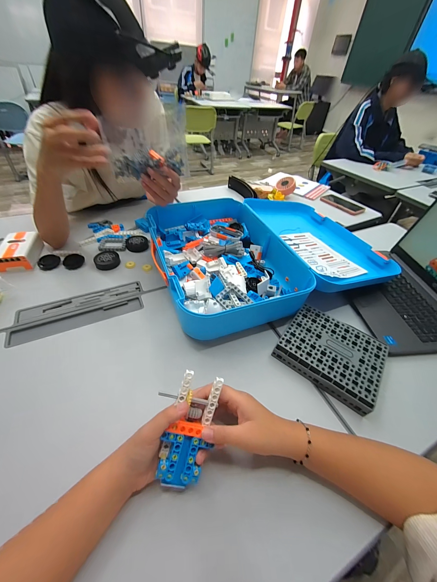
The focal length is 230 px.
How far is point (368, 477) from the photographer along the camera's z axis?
26.8 cm

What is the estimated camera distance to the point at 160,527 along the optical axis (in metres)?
0.268

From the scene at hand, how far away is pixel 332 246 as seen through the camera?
2.141 ft

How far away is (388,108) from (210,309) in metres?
1.670

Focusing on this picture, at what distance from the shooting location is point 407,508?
0.254 m

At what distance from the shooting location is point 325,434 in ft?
0.952

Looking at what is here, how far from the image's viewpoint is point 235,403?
294mm

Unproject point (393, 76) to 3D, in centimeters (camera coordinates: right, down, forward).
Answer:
(93.0, -114.4, 120.3)

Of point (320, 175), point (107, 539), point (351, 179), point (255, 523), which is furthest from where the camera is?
point (320, 175)

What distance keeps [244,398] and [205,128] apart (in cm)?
255.3

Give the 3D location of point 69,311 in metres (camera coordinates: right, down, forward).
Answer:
(-0.304, 0.042, 0.460)

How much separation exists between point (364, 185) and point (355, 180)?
0.174ft

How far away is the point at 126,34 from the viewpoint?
407 mm

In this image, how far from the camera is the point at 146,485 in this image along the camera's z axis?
10.74 inches

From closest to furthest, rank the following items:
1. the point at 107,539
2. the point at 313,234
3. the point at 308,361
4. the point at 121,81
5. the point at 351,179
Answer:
1. the point at 107,539
2. the point at 308,361
3. the point at 121,81
4. the point at 313,234
5. the point at 351,179

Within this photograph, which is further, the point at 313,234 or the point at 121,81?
the point at 313,234

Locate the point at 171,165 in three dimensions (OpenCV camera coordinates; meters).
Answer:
(-0.100, -0.265, 0.479)

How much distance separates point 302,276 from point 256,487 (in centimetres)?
37.0

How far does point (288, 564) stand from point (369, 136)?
1860 mm

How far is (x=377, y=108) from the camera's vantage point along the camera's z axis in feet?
4.204

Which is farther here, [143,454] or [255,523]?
[255,523]

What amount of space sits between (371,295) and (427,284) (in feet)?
0.507
